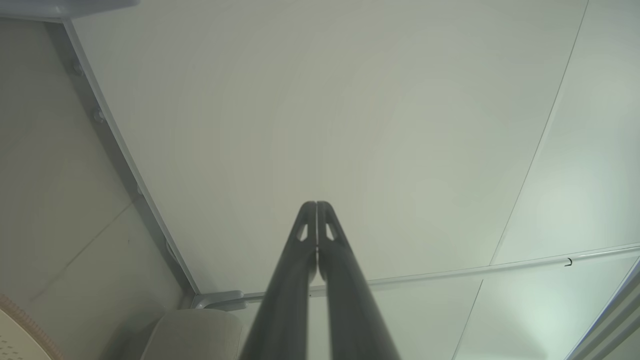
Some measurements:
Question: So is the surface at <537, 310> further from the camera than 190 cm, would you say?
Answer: No

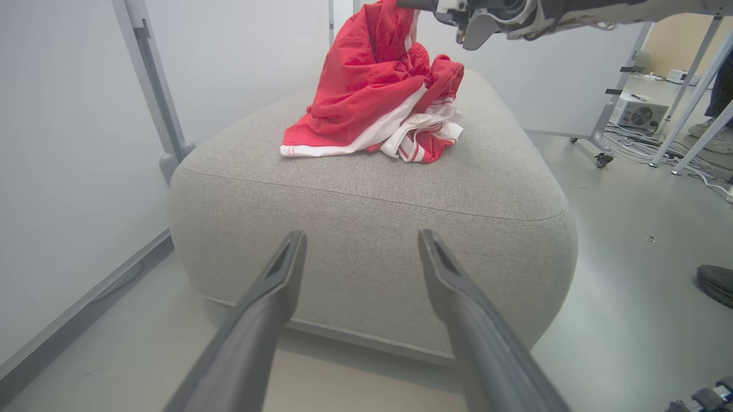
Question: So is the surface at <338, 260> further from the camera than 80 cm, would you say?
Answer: No

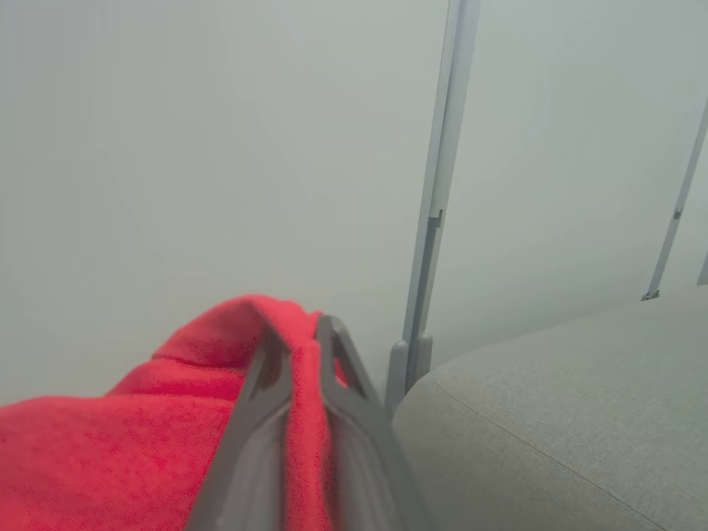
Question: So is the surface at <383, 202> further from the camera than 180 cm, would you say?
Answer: No

